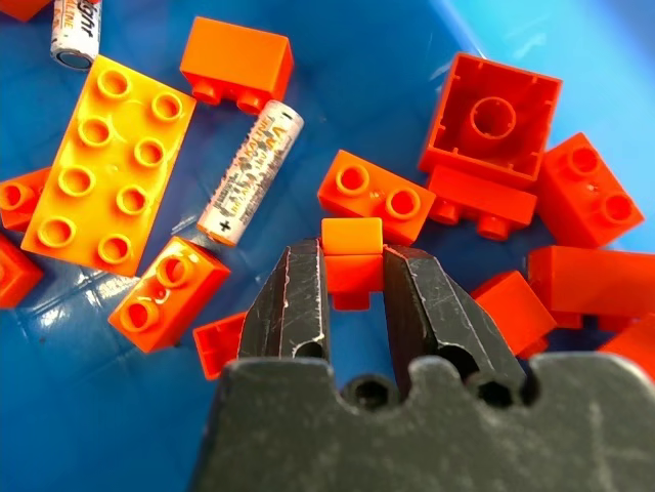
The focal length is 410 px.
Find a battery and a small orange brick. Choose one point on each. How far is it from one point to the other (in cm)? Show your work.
Battery: pixel (251, 172), depth ≈ 12.5 cm
Small orange brick: pixel (350, 249), depth ≈ 10.8 cm
Difference in the image plane ≈ 3.8 cm
Depth difference = 12.5 - 10.8 = 1.7 cm
Distance = √(difference in the image plane² + depth difference²) = √(3.8² + 1.7²) = 4.2 cm
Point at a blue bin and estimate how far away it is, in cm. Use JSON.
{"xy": [430, 42], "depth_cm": 13.6}
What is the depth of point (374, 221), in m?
0.11
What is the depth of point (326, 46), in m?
0.14
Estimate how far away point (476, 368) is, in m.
0.06
